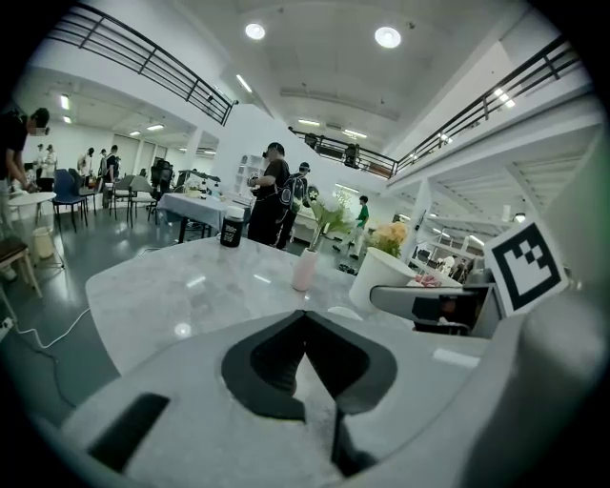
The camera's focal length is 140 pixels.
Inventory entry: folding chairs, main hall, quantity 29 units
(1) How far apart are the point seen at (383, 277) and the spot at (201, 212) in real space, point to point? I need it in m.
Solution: Approx. 1.35 m
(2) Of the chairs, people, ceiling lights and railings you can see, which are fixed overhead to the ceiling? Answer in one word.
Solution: Lights
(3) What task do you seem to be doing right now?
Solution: Unclear; empty gripper near a table
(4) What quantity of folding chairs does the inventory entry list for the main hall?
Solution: 29 units
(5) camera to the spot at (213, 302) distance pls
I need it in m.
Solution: Approx. 0.26 m
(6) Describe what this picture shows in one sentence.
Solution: A gripper points toward a pale marble-look table with a black cup and flowers in containers, in a large white hall with chairs, people and upper-level railings.
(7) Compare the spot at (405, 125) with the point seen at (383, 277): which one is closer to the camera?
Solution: The point seen at (383, 277)
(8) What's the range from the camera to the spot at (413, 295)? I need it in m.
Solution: Approx. 0.11 m
